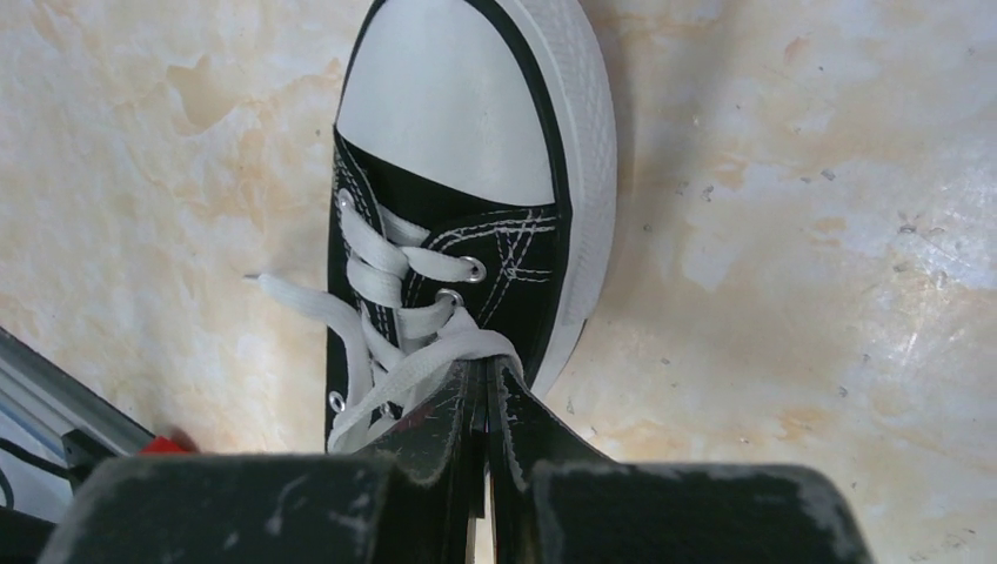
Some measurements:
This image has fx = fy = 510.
the shoe depth from viewpoint: 12 cm
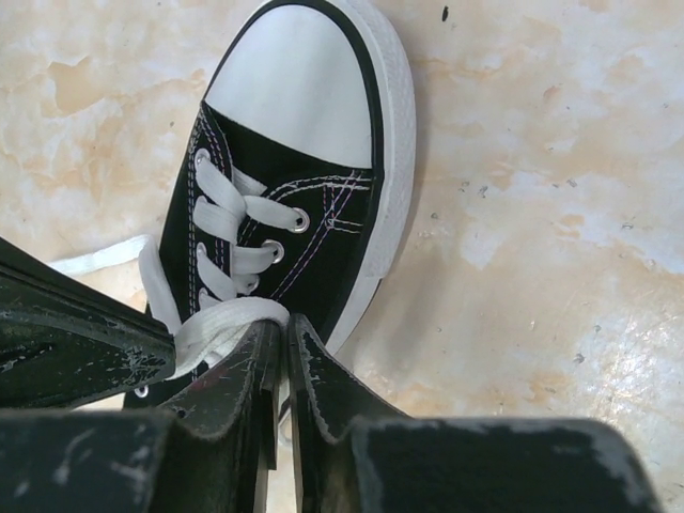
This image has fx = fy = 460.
the shoe depth from viewpoint: 16 cm
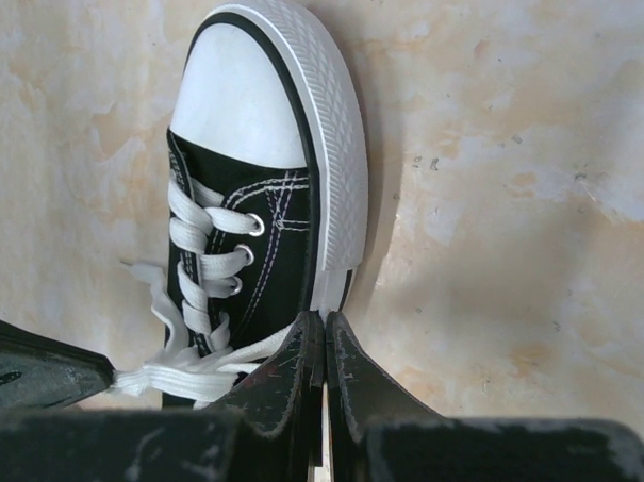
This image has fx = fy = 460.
the shoe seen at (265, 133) depth from viewpoint: 16 cm
